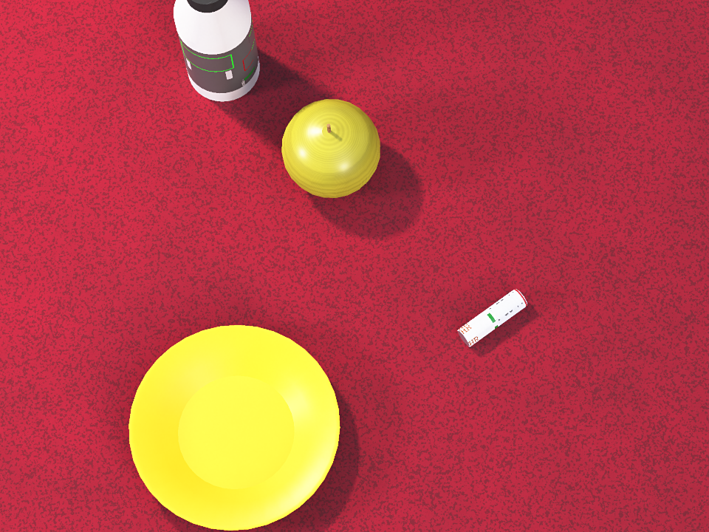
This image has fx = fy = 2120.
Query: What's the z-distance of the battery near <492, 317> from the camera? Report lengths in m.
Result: Around 1.45 metres.
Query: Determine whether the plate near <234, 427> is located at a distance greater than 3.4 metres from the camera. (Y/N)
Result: N.
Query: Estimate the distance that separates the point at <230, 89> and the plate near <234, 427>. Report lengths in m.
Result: Around 0.24 metres.
